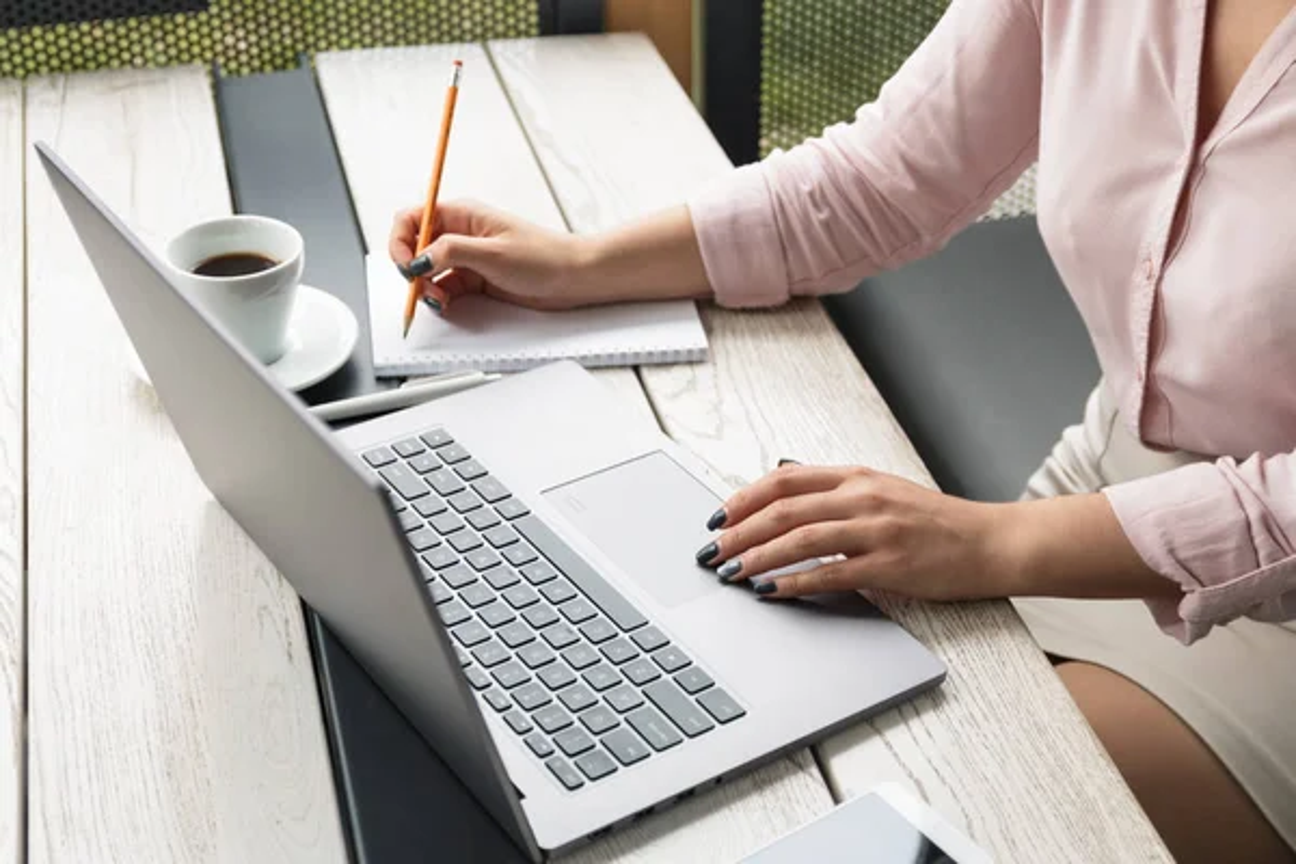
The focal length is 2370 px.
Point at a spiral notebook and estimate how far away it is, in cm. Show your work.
Position in the image: (521, 333)
Opposite edges: (370, 329), (703, 338)
Size in the image = √((703 - 370)² + (338 - 329)²) = 333 px
True size ≈ 21.3 cm
Depth = focal length · true size / size in the image = 2370 · 21.3 / 333 = 151.6 cm
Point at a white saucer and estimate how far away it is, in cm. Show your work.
Position in the image: (305, 342)
Opposite edges: (143, 381), (359, 327)
Size in the image = √((359 - 143)² + (381 - 327)²) = 223 px
True size ≈ 14.0 cm
Depth = focal length · true size / size in the image = 2370 · 14.0 / 223 = 148.8 cm
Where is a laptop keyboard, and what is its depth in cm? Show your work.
Position in the image: (541, 623)
Opposite edges: (385, 450), (657, 752)
Size in the image = √((657 - 385)² + (752 - 450)²) = 406 px
True size ≈ 21.7 cm
Depth = focal length · true size / size in the image = 2370 · 21.7 / 406 = 126.7 cm
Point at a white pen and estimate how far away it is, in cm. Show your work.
Position in the image: (400, 396)
Opposite edges: (312, 413), (497, 376)
Size in the image = √((497 - 312)² + (413 - 376)²) = 189 px
True size ≈ 11.5 cm
Depth = focal length · true size / size in the image = 2370 · 11.5 / 189 = 144.2 cm
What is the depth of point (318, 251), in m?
1.615
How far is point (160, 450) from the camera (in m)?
1.414
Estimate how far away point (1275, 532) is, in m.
1.329
